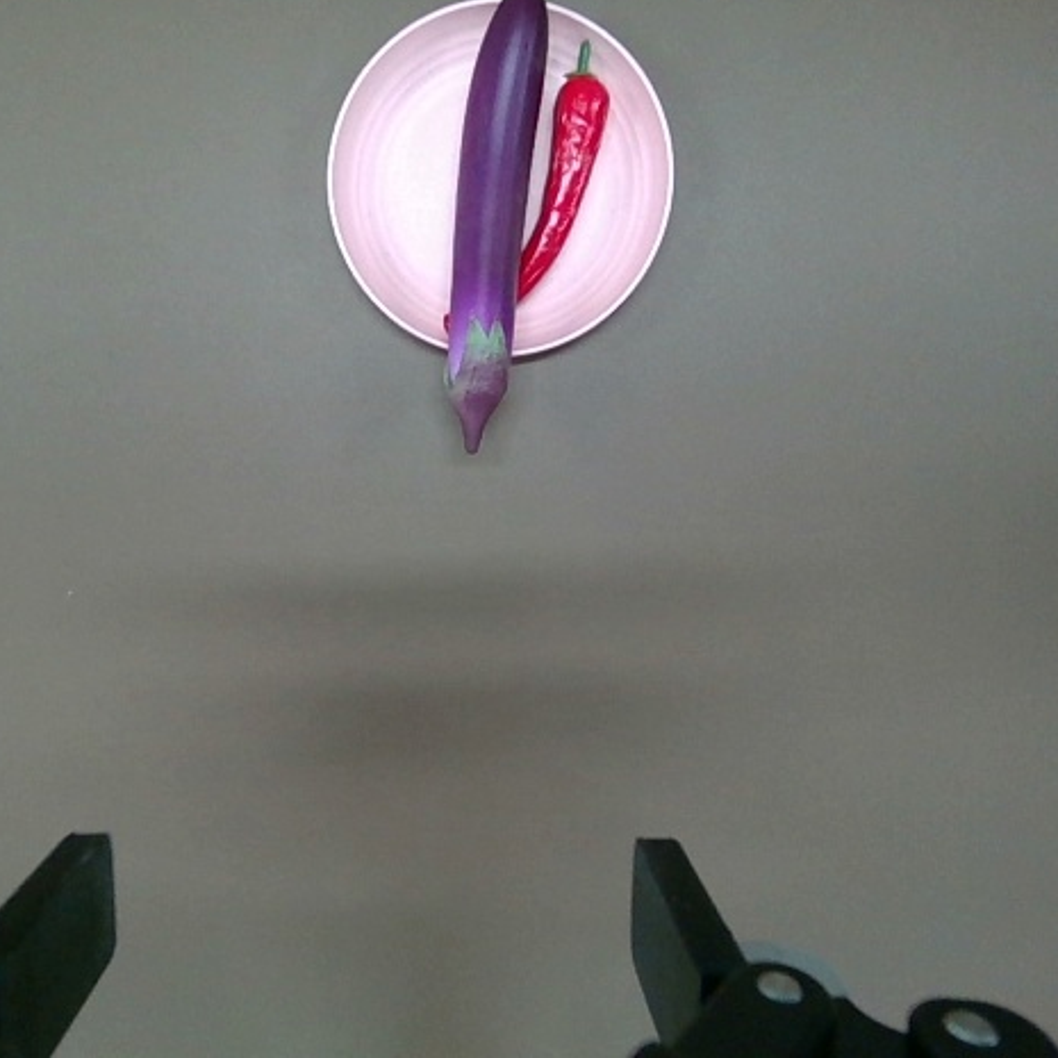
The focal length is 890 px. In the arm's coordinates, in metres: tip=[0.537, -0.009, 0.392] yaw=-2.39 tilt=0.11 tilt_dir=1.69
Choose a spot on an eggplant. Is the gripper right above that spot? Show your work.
Eggplant: at (503, 101)
Going straight down, the gripper lands at: (459, 508)
Offset right in the image ≈ 0.029 m
Offset up in the image ≈ 0.224 m
Image right, in the arm's axes = (cos(yaw), sin(yaw)) = (cos(-2.39), sin(-2.39)) = (-0.731, -0.683)
Image up, in the arm's axes = (-sin(yaw), cos(yaw)) = (0.683, -0.731)
Move = offset right · image right + offset up · image up = 0.029 · (-0.731, -0.683) + 0.224 · (0.683, -0.731) = (0.132, -0.184) m
Goal = tip + move = (0.537, -0.009) + (0.132, -0.184) = (0.669, -0.193) m
Distance to move = √(0.132² + (-0.184)²) = 0.226 m
Lined up (within 0.02 m)? 0.226 ≥ 0.02, so no
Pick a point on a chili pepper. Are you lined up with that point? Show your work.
Chili pepper: at (579, 114)
Going straight down, the gripper lands at: (459, 508)
Offset right in the image ≈ 0.070 m
Offset up in the image ≈ 0.225 m
Image right, in the arm's axes = (cos(yaw), sin(yaw)) = (cos(-2.39), sin(-2.39)) = (-0.731, -0.683)
Image up, in the arm's axes = (-sin(yaw), cos(yaw)) = (0.683, -0.731)
Move = offset right · image right + offset up · image up = 0.070 · (-0.731, -0.683) + 0.225 · (0.683, -0.731) = (0.103, -0.212) m
Goal = tip + move = (0.537, -0.009) + (0.103, -0.212) = (0.640, -0.221) m
Distance to move = √(0.103² + (-0.212)²) = 0.236 m
Lined up (within 0.02 m)? 0.236 ≥ 0.02, so no
